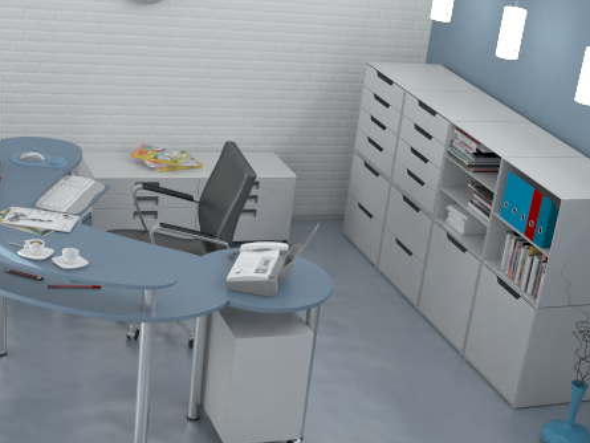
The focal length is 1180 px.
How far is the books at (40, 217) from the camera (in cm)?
531.2
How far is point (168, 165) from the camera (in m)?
7.039
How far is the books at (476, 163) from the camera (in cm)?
641.7
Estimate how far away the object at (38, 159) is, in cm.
597.9
